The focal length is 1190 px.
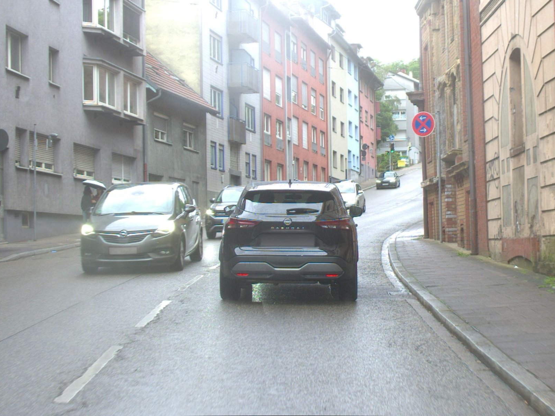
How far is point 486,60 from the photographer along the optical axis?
2276cm

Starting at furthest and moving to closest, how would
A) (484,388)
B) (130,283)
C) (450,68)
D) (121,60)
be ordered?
(121,60), (450,68), (130,283), (484,388)

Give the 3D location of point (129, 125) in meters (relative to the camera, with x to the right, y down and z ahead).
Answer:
(-5.59, -3.09, 44.90)

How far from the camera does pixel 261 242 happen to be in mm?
14694

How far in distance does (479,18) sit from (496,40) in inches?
60.3

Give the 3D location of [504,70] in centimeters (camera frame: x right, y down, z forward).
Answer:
(407, -245, 2135)

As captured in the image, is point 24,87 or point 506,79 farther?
point 24,87

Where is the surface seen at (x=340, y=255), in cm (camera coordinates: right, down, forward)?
(78, 58, 1465)

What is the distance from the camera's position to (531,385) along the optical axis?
8788mm

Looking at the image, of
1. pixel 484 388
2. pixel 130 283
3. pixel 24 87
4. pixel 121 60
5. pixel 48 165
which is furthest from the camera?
pixel 121 60

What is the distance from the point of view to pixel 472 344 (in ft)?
38.4

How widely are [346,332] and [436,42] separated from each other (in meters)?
18.9

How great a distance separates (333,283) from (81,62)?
87.7 ft

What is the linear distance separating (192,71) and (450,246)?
32.8m

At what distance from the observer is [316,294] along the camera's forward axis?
47.9 feet

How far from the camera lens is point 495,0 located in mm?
21832

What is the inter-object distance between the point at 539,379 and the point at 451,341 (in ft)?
10.1

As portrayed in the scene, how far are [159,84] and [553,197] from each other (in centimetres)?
3184

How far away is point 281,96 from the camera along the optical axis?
237 feet

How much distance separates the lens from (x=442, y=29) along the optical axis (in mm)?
29460

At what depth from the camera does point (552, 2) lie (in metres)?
17.3

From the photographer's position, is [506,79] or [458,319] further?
[506,79]

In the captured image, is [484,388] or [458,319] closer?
[484,388]
